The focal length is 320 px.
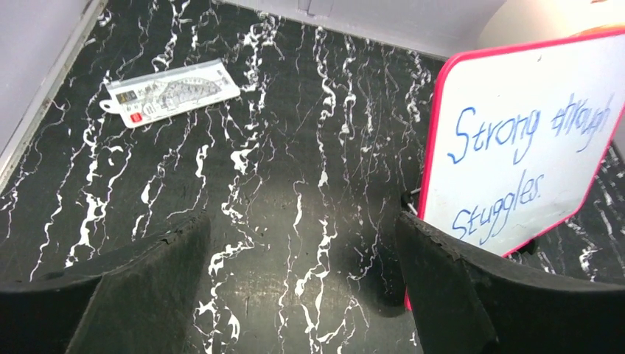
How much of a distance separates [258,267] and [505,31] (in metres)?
0.58

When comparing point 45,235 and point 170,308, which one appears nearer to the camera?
point 170,308

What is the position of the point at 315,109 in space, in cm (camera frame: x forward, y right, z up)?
(53.8, 1.5, 11.9)

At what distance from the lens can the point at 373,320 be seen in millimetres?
399

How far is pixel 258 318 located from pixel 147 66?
0.41 m

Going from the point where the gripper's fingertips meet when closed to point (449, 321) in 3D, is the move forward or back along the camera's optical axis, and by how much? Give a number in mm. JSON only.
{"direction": "back", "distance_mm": 57}

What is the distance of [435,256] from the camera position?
0.335ft

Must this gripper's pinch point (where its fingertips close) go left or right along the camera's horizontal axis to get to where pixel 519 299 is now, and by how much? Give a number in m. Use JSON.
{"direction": "right", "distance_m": 0.044}

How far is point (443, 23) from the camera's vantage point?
662 mm

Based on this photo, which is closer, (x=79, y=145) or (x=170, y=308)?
(x=170, y=308)

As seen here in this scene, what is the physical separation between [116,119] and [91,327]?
44.0cm

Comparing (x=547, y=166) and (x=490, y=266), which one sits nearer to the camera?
(x=490, y=266)

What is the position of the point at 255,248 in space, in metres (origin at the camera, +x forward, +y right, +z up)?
(0.402, -0.065, -0.087)

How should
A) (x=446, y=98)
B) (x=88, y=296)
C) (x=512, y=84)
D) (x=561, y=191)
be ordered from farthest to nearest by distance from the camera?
(x=561, y=191) → (x=512, y=84) → (x=446, y=98) → (x=88, y=296)

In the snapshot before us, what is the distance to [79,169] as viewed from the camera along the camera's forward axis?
1.279 ft

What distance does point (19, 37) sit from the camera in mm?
415

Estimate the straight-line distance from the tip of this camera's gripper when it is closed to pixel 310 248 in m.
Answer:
0.28

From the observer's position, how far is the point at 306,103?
1.771ft

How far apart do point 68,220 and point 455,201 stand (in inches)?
16.97

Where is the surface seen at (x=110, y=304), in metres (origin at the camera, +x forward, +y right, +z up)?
(0.074, -0.046, -0.029)

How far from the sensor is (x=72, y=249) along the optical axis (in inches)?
13.69

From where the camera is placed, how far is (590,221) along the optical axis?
1.937ft

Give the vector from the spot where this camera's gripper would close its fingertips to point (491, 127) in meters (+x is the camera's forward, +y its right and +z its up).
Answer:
(0.167, 0.188, 0.070)

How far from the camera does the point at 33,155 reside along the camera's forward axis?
0.38 m

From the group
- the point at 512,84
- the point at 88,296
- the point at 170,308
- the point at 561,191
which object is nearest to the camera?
the point at 88,296

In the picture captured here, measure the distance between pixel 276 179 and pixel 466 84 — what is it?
0.27 metres

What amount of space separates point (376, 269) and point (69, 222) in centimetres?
38.0
